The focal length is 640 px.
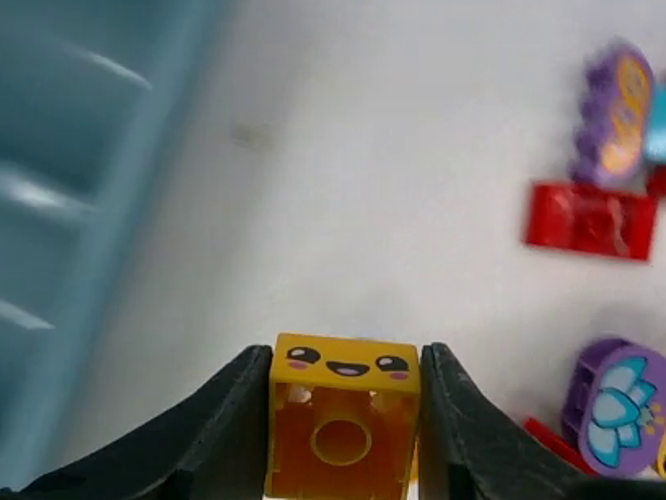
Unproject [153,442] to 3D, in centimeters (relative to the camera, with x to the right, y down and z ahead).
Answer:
(-2.5, 2.7, 8.9)

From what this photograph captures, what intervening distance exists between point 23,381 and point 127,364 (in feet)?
0.161

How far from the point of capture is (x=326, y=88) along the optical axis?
315 mm

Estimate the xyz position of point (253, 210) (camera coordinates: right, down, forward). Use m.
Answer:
(-0.039, -0.019, 0.318)

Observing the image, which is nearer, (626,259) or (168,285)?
(626,259)

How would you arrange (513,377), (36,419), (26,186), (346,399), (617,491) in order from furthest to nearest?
(513,377) → (26,186) → (36,419) → (346,399) → (617,491)

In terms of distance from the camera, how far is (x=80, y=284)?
0.749 ft

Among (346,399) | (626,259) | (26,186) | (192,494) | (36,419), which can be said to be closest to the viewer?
(192,494)

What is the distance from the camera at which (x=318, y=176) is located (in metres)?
0.316

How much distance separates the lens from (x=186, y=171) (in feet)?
1.047

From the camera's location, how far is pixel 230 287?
0.320 meters

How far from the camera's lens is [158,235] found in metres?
0.321

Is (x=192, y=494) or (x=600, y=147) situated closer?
(x=192, y=494)

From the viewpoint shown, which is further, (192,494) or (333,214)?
(333,214)

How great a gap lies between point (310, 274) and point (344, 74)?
0.324 feet

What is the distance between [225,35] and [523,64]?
145mm

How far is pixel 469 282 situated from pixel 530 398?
67mm

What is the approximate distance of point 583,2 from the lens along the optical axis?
30.8cm

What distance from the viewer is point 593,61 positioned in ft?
0.991

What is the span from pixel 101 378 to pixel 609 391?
24.7cm

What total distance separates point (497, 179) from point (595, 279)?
2.74 inches

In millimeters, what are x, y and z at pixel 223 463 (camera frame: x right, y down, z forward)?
(-17, 33, 96)

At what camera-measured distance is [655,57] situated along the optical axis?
30.7 centimetres
